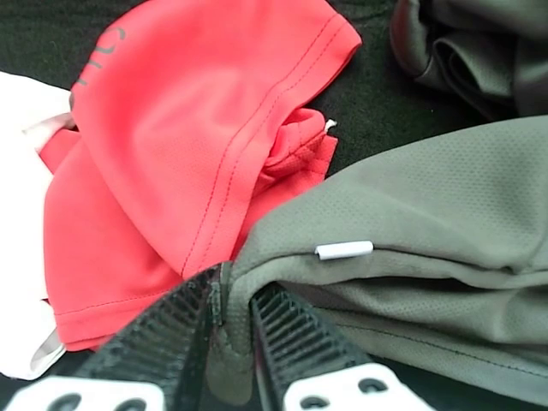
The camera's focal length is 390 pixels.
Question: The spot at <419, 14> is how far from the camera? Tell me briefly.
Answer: Roughly 7.2 inches from the viewpoint.

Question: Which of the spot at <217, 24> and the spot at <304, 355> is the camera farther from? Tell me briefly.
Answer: The spot at <217, 24> is the more distant one.

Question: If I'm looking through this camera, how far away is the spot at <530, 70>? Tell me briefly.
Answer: Depth: 6.5 inches.

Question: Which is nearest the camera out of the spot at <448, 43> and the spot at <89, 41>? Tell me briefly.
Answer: The spot at <448, 43> sits closer.

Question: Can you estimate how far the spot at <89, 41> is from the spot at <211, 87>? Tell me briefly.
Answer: Around 5.3 inches, point to point.

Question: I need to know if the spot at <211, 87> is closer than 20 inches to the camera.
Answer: Yep.

